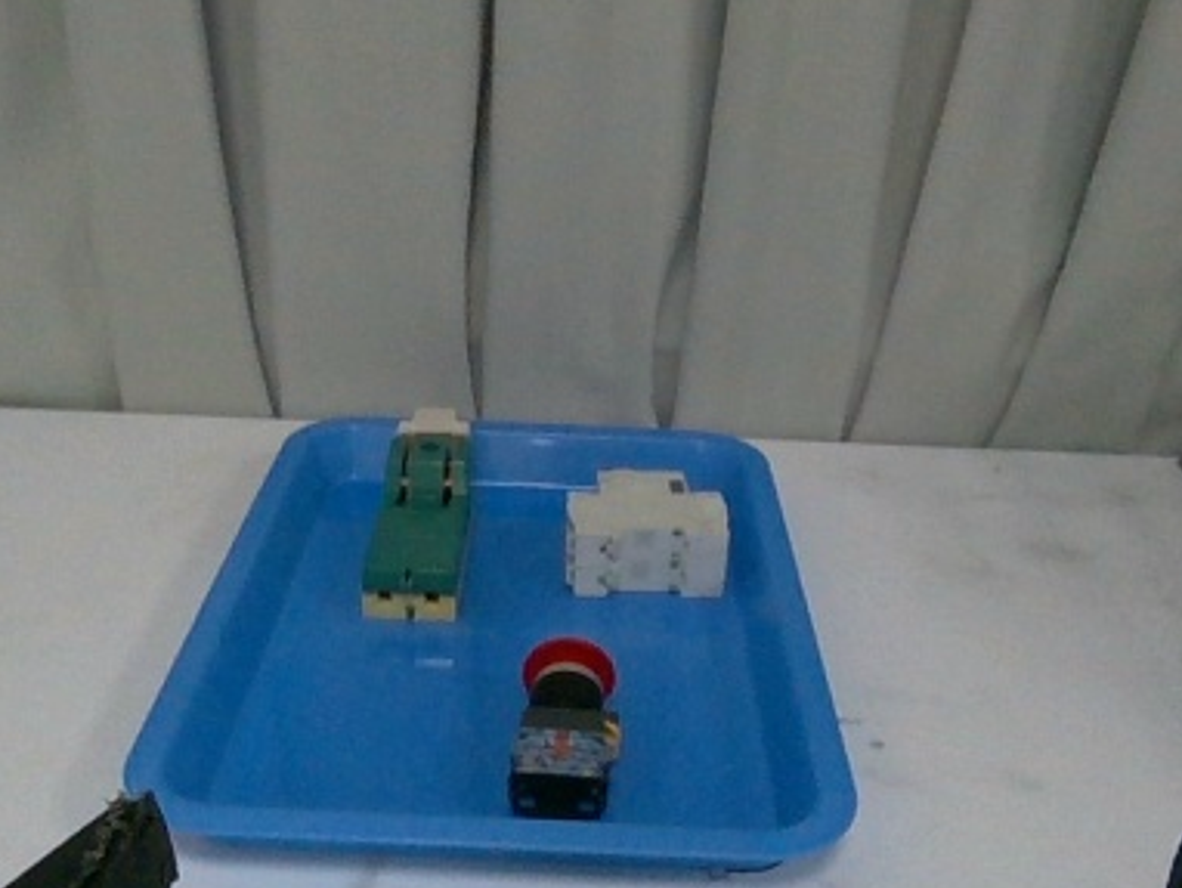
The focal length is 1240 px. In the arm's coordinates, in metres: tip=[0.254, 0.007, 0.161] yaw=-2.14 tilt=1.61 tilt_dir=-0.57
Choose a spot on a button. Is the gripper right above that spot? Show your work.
Button: pixel (570, 725)
Where the gripper would land: below the image
Error right in the image ~ 0.011 m
Error up in the image ~ 0.305 m
Image right, in the arm's axes = (cos(yaw), sin(yaw)) = (cos(-2.14), sin(-2.14)) = (-0.539, -0.842)
Image up, in the arm's axes = (-sin(yaw), cos(yaw)) = (0.842, -0.539)
Move = error right * image right + error up * image up = 0.011 * (-0.539, -0.842) + 0.305 * (0.842, -0.539) = (0.251, -0.174) m
Target = tip + move = (0.254, 0.007) + (0.251, -0.174) = (0.505, -0.167) m
Length of the move = sqrt(0.251**2 + (-0.174)**2) = 0.305 m
Lined up (within 0.02 m)? 0.305 >= 0.02, so no
